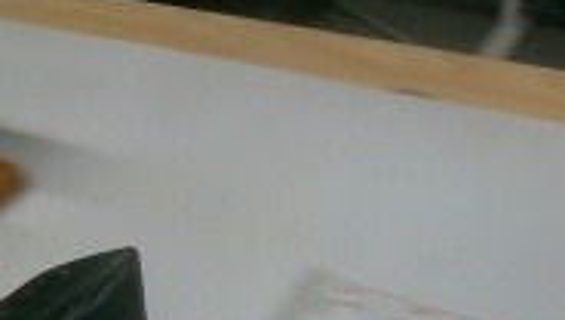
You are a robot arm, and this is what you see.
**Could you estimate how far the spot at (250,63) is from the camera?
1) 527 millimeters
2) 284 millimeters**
1

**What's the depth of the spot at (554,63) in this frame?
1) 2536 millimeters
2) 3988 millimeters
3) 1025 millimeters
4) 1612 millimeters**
4

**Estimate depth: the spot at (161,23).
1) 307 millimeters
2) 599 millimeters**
2

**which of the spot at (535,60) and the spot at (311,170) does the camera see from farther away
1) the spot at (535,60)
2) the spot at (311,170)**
1

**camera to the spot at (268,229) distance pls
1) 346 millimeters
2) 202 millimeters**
1

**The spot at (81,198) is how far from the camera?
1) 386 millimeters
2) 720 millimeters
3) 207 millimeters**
1

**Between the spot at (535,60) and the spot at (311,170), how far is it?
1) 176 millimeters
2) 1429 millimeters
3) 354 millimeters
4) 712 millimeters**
2

